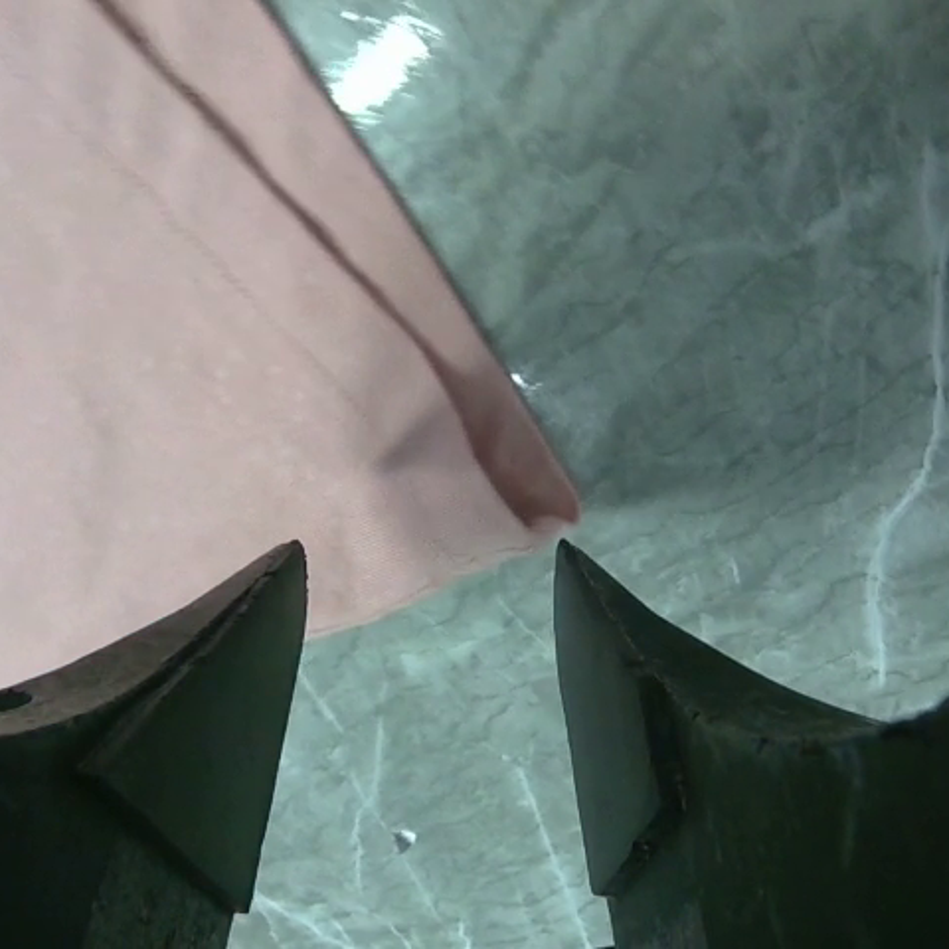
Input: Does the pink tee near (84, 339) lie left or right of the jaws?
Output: Relative to the gripper, the pink tee near (84, 339) is on the left.
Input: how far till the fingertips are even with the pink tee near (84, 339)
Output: Projected onto the approach axis, the distance from the fingertips to the pink tee near (84, 339) comes to 4.7 cm.
